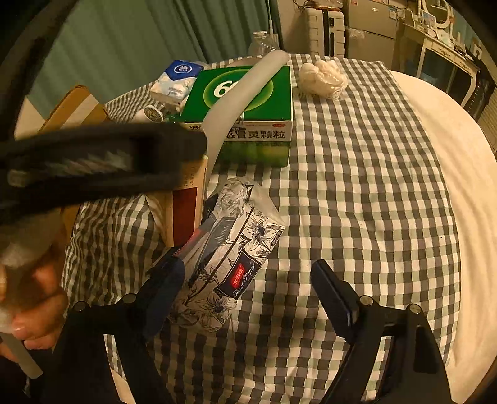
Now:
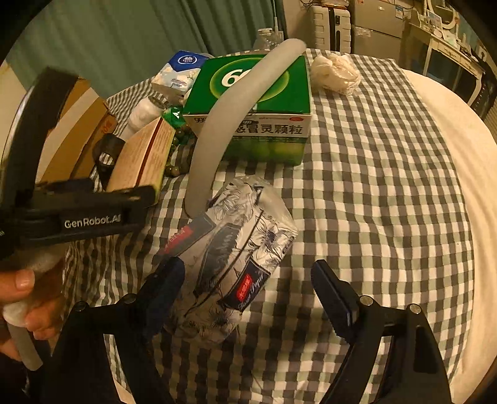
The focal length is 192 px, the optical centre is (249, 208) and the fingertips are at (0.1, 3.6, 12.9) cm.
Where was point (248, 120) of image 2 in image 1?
[237, 127]
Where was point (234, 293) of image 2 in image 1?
[228, 281]
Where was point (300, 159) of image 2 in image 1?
[286, 161]
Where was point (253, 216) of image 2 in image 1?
[244, 212]
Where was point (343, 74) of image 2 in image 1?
[329, 80]
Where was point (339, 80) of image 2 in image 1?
[326, 86]
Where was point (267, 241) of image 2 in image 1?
[257, 235]
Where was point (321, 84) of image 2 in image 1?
[309, 90]
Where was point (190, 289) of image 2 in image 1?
[188, 278]
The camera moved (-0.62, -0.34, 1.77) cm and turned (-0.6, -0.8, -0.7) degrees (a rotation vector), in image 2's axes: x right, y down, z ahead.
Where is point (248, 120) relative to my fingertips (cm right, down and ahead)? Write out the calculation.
In image 1: (237, 127)
Lens distortion: small
Without the rotation = (237, 127) rotated by (0.6, 0.8, 0.7) degrees = (241, 125)
Disparity in x = 241 - 248 = -7 px, too small to triangulate
Estimated depth: about 11.1 cm
Right of the camera: about 0.0 cm
Down from the camera: about -5.5 cm
From the fingertips = (right, down, depth) - fingertips = (0.0, -5.5, 11.1) - (0.1, 3.6, 12.9) = (-0.1, -9.1, -1.8) cm
Between the fingers? no
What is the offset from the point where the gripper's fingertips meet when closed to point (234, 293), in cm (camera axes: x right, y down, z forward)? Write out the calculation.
In image 1: (228, 281)
Lens distortion: too large to triangulate
Estimated depth: about 11.6 cm
Right of the camera: about -1.0 cm
Down from the camera: about 5.5 cm
From the fingertips = (right, down, depth) - fingertips = (-1.0, 5.5, 11.6) - (0.1, 3.6, 12.9) = (-1.1, 1.9, -1.3) cm
Between the fingers? maybe
